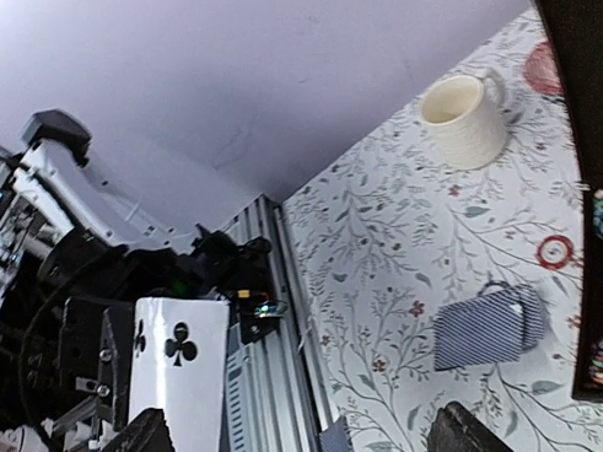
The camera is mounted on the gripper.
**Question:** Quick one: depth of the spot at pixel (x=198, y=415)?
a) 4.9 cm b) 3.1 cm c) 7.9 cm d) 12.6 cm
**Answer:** d

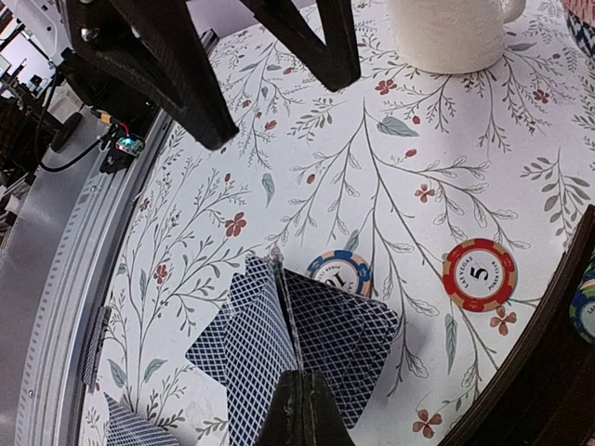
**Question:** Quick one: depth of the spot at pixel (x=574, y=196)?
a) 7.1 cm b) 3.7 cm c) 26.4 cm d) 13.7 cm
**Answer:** d

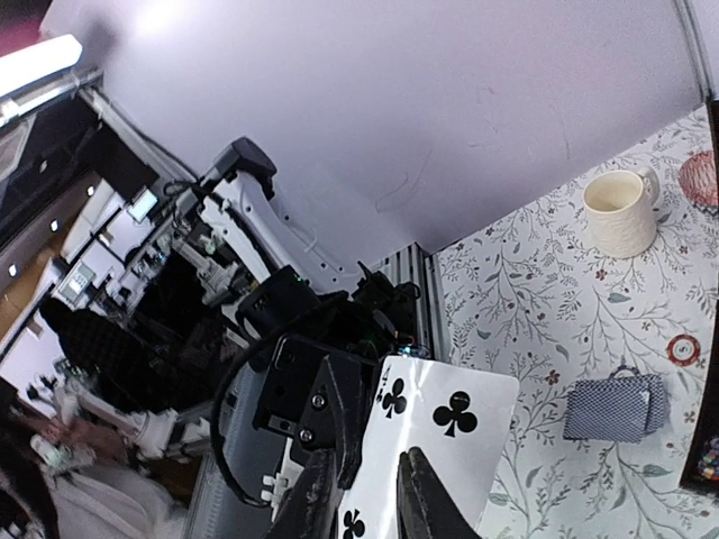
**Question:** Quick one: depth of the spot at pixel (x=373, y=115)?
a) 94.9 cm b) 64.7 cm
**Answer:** b

